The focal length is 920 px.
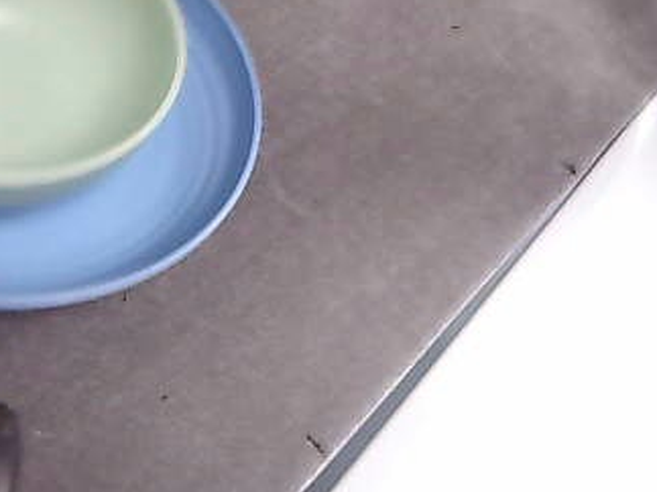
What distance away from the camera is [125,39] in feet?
1.286

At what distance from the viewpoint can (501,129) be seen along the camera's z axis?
19.42 inches

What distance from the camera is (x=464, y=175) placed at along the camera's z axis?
46.6 cm

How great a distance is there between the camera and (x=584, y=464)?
403 mm

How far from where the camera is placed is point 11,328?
0.347 meters

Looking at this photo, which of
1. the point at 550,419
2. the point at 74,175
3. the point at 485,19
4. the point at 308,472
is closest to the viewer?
the point at 74,175

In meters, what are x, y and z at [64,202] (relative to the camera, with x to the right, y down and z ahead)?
(-0.107, -0.018, 0.378)

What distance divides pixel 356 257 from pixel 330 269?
0.050 feet

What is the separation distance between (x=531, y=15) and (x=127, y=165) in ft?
0.939

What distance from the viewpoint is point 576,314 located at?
0.446m

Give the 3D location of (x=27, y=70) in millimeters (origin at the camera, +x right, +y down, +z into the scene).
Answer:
(-129, -76, 399)

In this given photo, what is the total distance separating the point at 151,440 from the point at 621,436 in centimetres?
21.1

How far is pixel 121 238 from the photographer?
1.244 feet

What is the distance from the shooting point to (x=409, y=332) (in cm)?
40.4

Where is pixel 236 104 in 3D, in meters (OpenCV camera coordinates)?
(-0.042, -0.066, 0.428)

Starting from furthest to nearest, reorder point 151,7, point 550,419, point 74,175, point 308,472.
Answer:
point 550,419, point 151,7, point 308,472, point 74,175

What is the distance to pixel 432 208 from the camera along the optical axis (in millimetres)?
447

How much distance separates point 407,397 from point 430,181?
4.58 inches

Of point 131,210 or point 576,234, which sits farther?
point 576,234

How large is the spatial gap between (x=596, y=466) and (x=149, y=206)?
22.4 cm

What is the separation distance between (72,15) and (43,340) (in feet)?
0.470

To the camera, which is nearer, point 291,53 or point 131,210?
point 131,210

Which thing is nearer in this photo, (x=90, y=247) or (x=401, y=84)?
(x=90, y=247)
